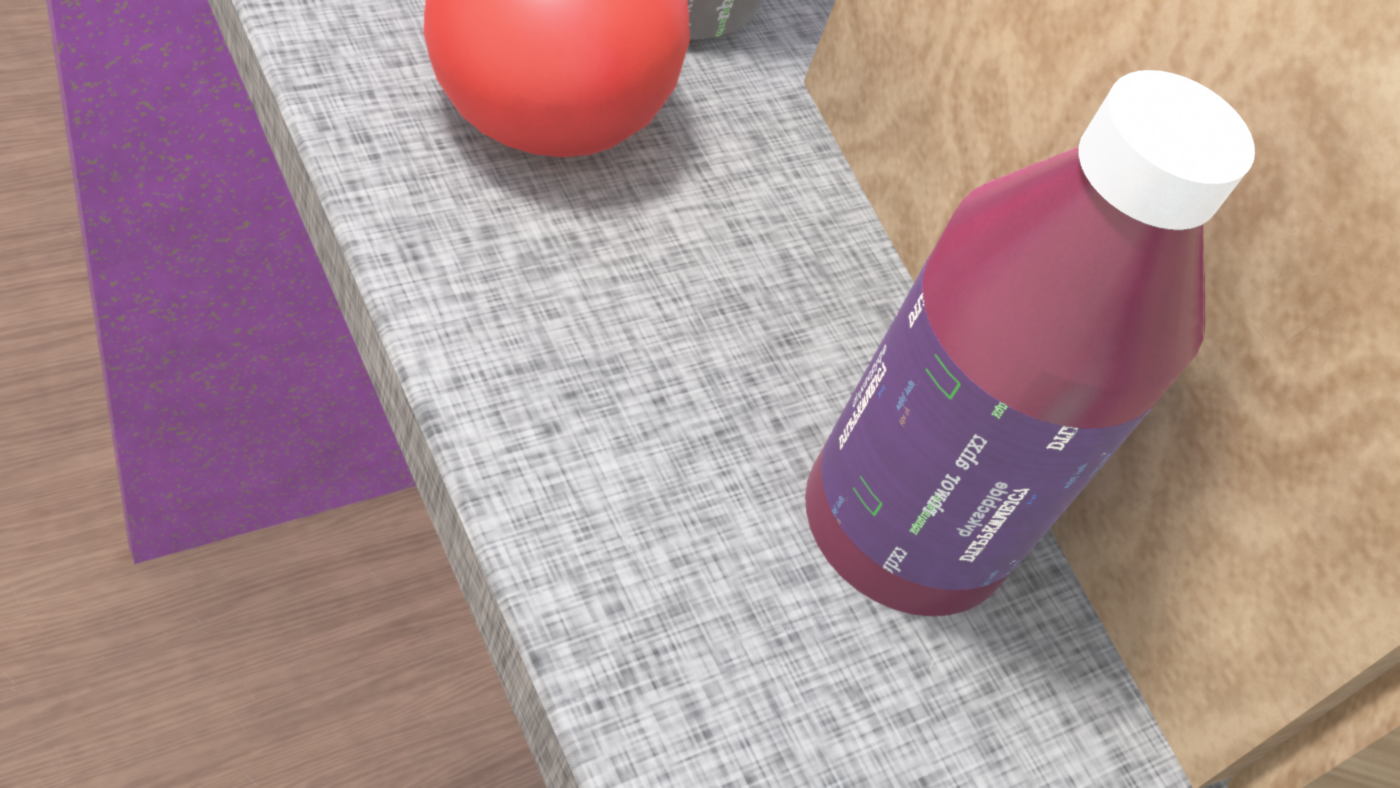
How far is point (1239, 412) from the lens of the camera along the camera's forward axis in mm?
329

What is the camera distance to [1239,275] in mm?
322

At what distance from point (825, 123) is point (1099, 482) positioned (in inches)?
6.43

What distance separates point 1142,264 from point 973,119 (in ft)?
0.428

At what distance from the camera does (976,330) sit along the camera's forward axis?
0.299 m

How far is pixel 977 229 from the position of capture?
0.303 m

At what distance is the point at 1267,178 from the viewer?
1.019 feet

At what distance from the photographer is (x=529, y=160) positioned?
17.18 inches

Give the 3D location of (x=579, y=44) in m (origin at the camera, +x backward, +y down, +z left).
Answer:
(-0.387, -0.094, 0.032)

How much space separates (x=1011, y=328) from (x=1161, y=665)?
12.4 cm

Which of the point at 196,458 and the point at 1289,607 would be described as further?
the point at 196,458

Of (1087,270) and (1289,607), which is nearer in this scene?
(1087,270)

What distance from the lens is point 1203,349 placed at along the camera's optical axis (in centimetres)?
33.6

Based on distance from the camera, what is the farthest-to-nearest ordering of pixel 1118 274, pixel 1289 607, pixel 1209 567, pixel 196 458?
pixel 196 458, pixel 1209 567, pixel 1289 607, pixel 1118 274

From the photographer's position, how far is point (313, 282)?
110.5 centimetres

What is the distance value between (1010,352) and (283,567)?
3.803 ft

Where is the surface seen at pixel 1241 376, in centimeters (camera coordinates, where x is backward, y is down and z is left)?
(-32.7, -0.4, -12.3)

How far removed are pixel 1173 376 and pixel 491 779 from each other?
1075mm

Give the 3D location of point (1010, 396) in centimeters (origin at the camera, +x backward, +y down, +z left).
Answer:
(-30.3, 0.1, -6.5)

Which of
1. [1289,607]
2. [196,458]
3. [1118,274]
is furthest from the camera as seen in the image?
[196,458]

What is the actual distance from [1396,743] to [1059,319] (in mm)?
120

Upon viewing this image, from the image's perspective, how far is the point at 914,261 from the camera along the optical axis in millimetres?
443
